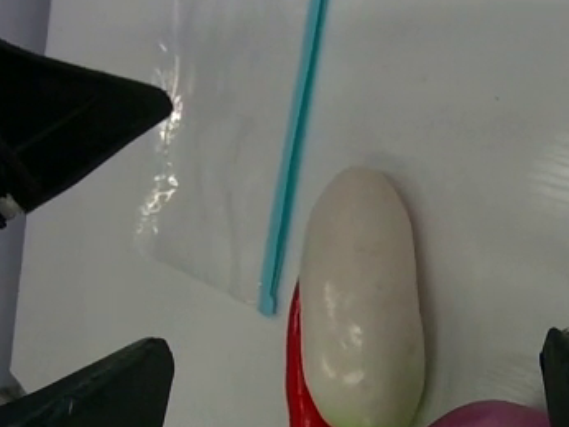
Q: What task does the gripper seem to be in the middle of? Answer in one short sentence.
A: It may be putting the items on the table into a plastic bag, though nothing has been picked up yet.
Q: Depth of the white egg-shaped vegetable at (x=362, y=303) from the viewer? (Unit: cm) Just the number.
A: 27.5
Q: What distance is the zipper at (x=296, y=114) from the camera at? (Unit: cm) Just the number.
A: 39.0
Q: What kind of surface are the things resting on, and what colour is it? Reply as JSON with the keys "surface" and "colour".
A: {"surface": "smooth flat tabletop", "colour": "whitish grey"}
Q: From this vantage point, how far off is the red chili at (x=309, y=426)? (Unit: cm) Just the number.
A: 31.8
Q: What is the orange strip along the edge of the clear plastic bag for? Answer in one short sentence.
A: The strip on the bag is blue-green rather than orange, and it looks like the seal that closes the bag.
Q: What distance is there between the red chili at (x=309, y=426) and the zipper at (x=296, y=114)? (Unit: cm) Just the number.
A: 17.9
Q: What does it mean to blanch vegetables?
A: Boil briefly, then cool in ice water
